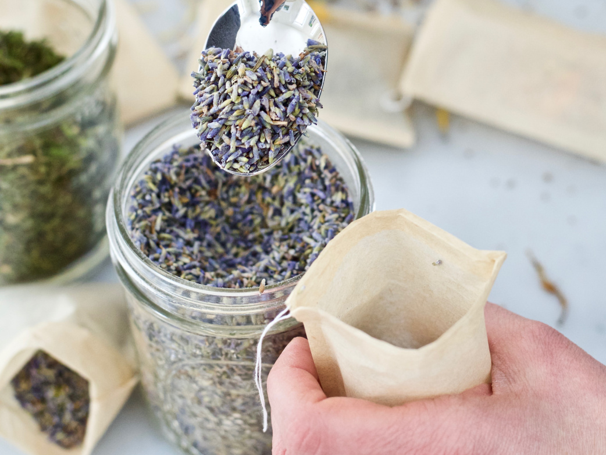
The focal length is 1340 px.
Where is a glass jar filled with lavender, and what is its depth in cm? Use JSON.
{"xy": [223, 276], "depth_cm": 42.8}
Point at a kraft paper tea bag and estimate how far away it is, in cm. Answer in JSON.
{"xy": [526, 73], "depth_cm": 58.7}
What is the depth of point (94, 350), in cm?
47.3
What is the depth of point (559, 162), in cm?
58.6
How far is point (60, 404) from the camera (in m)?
0.479
